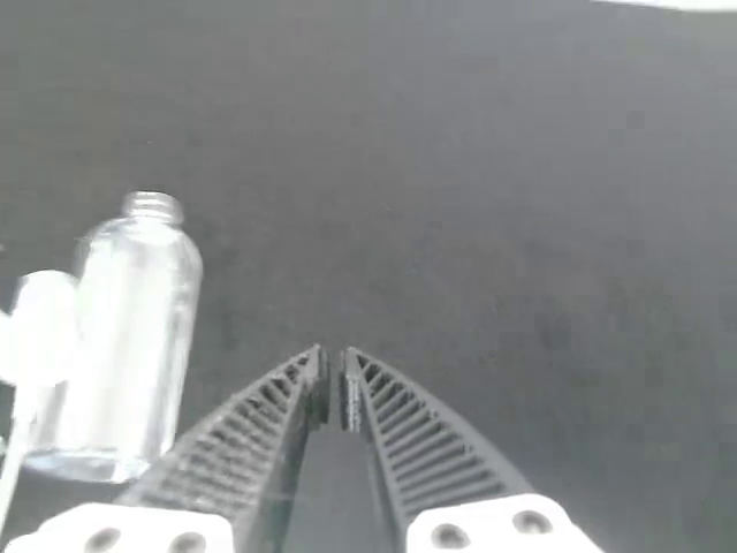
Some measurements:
[INFO] farther from camera (pixel column 676, row 143 vs pixel column 355, row 163): pixel column 676, row 143
[INFO] pixel column 349, row 206 depth (from camera): 25 centimetres
[INFO] depth to pixel column 639, row 319: 24 centimetres
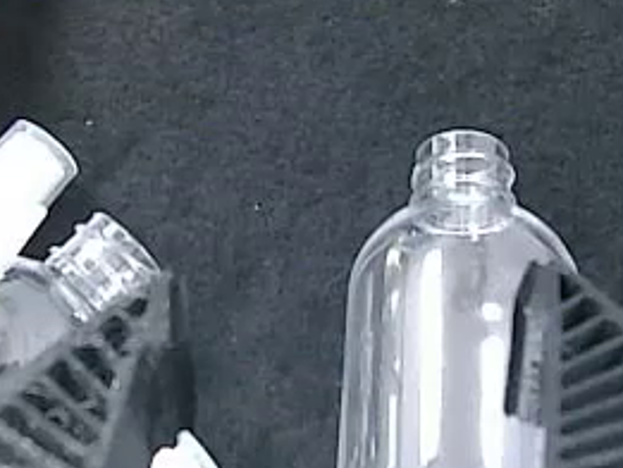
[INFO] pixel column 574, row 60 depth (from camera): 24 centimetres
[INFO] depth to pixel column 220, row 235: 23 centimetres
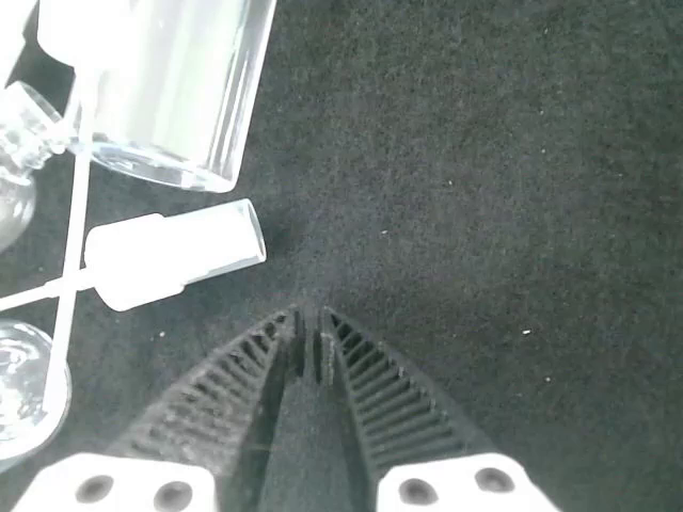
[INFO] pixel column 326, row 50 depth (from camera): 15 centimetres
[INFO] depth to pixel column 386, row 482: 8 centimetres
